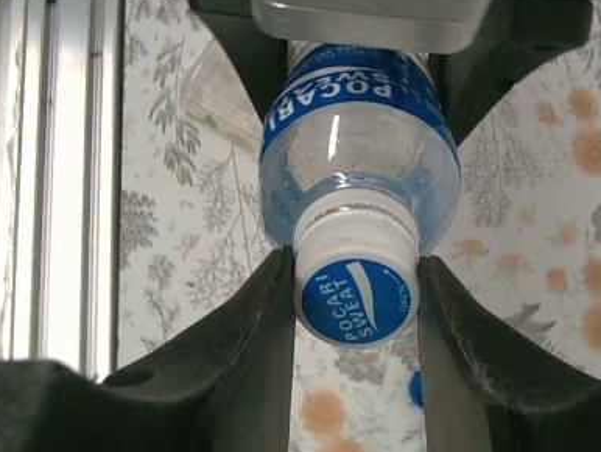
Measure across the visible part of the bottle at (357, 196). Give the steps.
True size ≈ 5.7 cm
Edges: (260, 196), (458, 196)
Apparent size = 458 − 260 = 198 px
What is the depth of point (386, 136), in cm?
16.1
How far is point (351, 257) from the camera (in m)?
0.133
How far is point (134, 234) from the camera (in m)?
0.418
